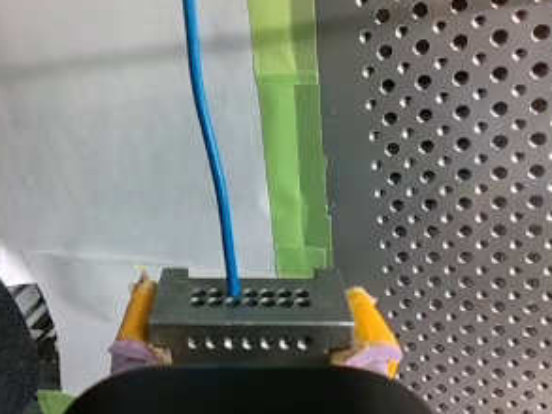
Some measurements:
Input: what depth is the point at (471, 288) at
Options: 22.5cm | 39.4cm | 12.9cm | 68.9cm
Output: 39.4cm
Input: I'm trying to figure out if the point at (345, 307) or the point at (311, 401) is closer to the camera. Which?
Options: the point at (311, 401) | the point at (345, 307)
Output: the point at (311, 401)
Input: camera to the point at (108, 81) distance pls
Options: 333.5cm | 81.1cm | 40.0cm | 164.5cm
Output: 40.0cm
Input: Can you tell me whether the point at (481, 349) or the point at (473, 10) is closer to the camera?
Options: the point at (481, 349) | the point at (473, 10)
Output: the point at (473, 10)
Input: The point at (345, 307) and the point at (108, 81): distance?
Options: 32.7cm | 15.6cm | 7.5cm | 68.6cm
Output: 32.7cm
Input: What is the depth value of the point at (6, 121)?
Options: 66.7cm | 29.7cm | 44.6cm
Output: 44.6cm
